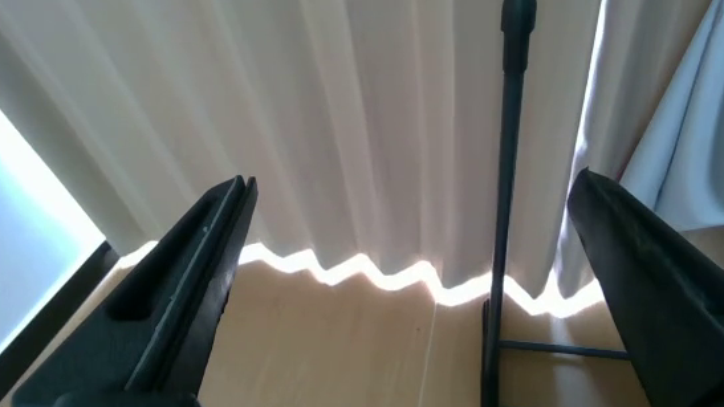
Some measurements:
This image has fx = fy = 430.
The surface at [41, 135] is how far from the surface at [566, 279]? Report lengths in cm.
~148.8 cm.
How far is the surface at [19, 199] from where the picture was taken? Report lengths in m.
~1.267 m.
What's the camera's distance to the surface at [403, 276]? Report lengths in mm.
~1309 mm.
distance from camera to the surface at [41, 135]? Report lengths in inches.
~48.0 in.
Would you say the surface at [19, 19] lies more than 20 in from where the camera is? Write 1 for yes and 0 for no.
1
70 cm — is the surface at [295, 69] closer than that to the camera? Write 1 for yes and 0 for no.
0
